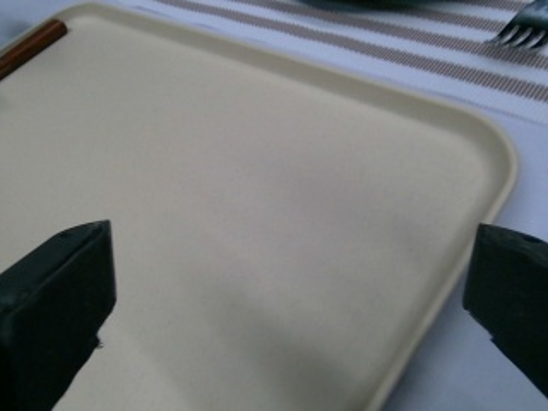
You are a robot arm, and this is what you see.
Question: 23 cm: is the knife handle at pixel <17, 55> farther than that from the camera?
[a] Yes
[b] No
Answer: a

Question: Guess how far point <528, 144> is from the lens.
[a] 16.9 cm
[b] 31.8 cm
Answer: a

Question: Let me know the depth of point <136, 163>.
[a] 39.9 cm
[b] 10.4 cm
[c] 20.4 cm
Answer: c

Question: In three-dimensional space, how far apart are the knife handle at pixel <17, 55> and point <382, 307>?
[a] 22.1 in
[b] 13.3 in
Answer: b

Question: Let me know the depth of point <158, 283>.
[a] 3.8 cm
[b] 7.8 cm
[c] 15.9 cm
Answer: c

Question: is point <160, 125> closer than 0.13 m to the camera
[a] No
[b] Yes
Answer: a

